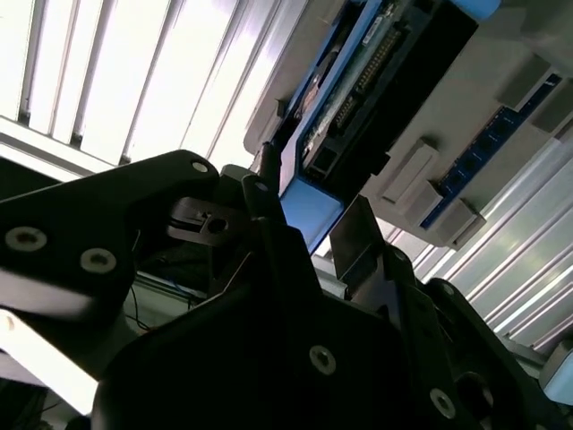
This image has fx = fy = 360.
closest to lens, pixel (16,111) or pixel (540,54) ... Pixel (540,54)
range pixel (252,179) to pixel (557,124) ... 244mm
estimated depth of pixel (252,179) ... 114mm
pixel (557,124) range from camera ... 244mm
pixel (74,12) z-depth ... 235mm
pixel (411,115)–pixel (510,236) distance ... 273mm
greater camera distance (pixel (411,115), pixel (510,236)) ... Pixel (510,236)
